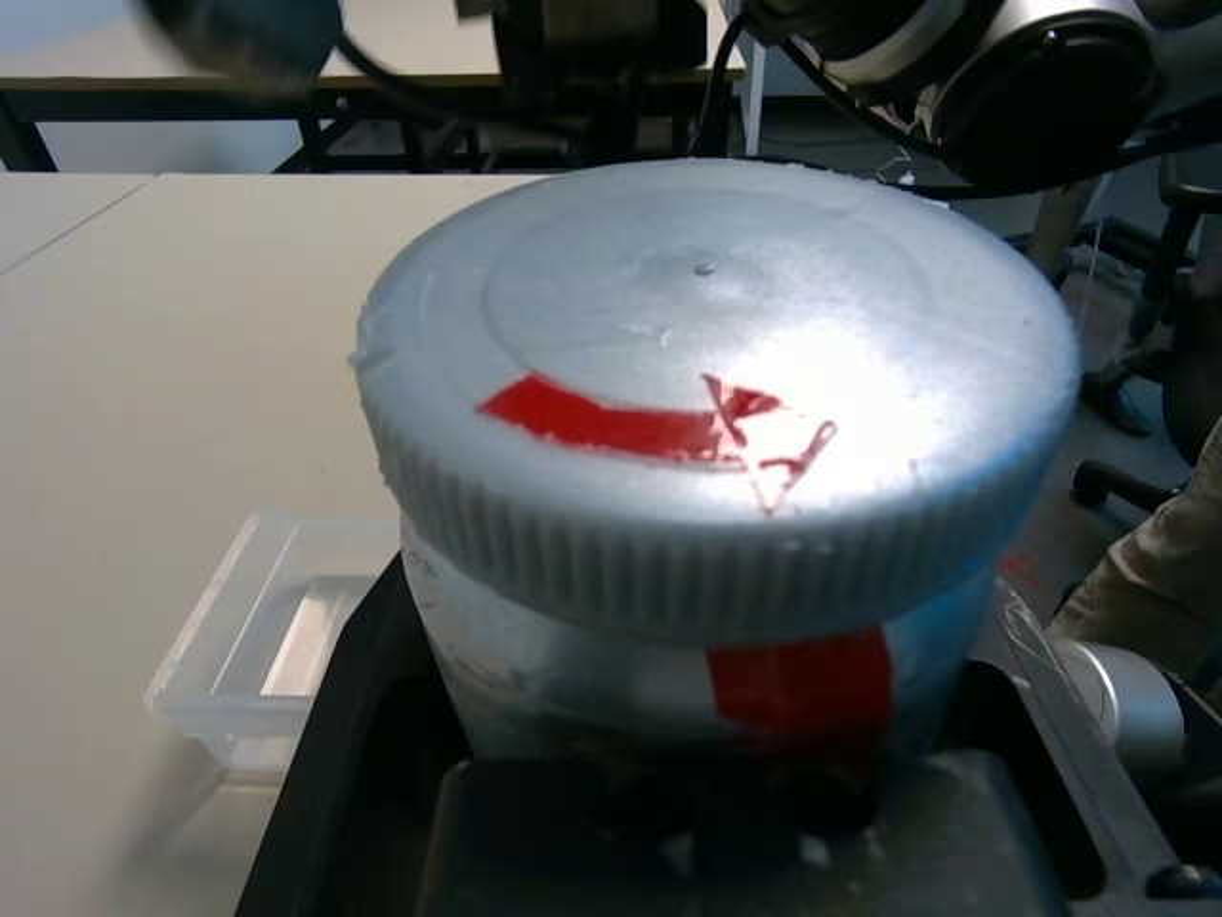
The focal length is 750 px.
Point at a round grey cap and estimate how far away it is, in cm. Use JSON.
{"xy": [690, 402], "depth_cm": 5.9}
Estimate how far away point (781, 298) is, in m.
0.069
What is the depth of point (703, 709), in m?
0.061
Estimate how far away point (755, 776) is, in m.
0.063
